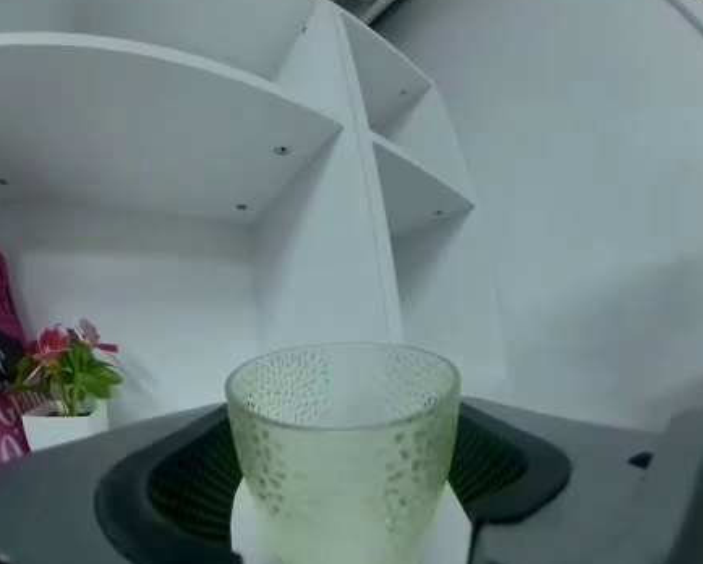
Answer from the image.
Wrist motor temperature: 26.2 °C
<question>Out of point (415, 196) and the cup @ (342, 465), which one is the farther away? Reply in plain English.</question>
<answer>Of point (415, 196) and the cup @ (342, 465), the camera is farther from point (415, 196).</answer>
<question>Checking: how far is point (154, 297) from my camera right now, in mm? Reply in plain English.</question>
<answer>The estimated depth of point (154, 297) from the camera is 259 mm.</answer>
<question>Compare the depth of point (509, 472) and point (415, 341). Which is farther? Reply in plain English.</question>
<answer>Given point (509, 472) and point (415, 341), the farther one from the lens is point (415, 341).</answer>
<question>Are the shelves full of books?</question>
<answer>No, they look mostly empty.</answer>
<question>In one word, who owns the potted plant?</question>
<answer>Unknown</answer>
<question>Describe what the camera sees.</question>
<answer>A translucent, pale green textured cup is up close in front of dark gripper parts, with white shelves and a small potted plant with pinkish-red flowers behind it.</answer>
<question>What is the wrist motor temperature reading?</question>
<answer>The wrist motor temperature reads 26.2 °C.</answer>
